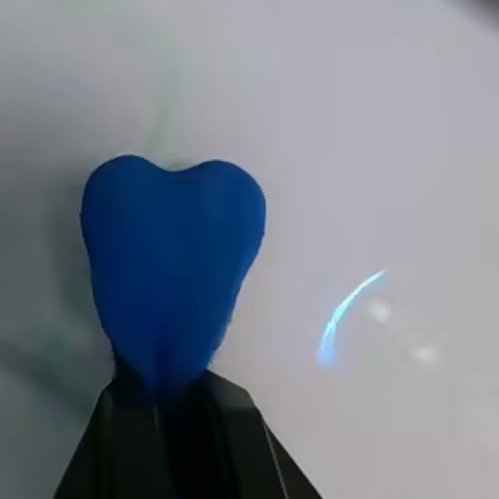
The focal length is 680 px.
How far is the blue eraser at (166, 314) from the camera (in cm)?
12.3
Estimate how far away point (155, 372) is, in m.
0.12
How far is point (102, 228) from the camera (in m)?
0.12
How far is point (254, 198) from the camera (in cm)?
12.4
